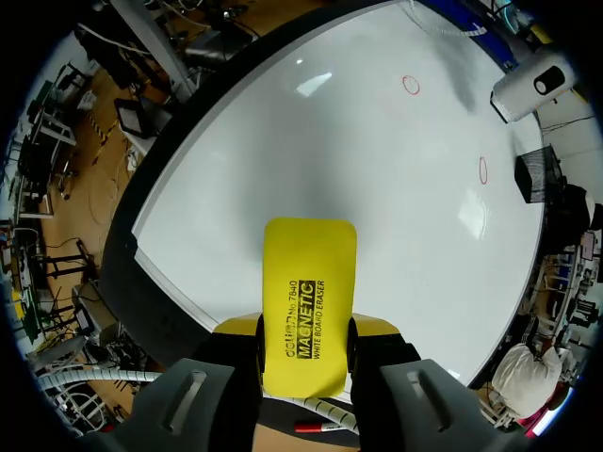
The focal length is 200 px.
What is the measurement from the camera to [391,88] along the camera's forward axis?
0.596ft

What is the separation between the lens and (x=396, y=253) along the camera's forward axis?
181 millimetres

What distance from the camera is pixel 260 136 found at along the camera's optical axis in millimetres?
176

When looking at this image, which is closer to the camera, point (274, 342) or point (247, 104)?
point (274, 342)

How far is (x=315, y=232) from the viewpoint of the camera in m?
0.10

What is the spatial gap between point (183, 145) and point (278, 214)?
0.14 meters

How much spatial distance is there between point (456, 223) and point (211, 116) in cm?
30.4

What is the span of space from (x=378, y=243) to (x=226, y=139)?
0.598 feet

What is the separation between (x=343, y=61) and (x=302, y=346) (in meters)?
0.29

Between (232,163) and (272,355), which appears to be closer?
(272,355)

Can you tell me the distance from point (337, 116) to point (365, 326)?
18.9cm

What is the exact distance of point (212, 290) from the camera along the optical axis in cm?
17.4

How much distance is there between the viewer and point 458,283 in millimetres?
184

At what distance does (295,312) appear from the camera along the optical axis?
91 millimetres

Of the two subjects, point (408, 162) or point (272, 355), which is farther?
point (408, 162)

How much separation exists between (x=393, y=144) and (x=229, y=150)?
0.552ft

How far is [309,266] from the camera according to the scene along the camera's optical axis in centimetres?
9.3

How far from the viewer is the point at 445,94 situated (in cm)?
18.5

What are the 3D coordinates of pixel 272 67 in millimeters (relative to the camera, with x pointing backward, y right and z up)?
(-177, -40, 196)

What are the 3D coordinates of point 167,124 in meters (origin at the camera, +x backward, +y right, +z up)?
(-0.177, -0.174, 0.132)

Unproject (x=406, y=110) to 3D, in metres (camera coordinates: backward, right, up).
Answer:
(-0.182, 0.118, 0.142)
